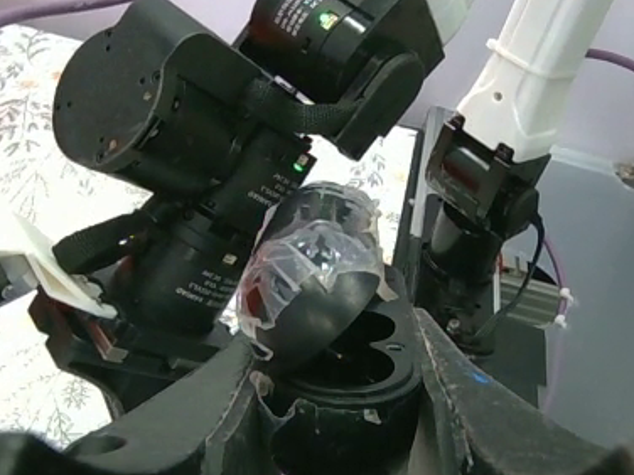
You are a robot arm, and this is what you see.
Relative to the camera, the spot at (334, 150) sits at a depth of twenty-eight inches.
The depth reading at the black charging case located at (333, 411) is four inches.
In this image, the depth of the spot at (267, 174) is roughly twelve inches.
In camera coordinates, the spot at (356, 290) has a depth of four inches.
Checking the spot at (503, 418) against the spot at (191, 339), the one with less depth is the spot at (503, 418).
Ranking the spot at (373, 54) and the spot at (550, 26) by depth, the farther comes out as the spot at (550, 26).
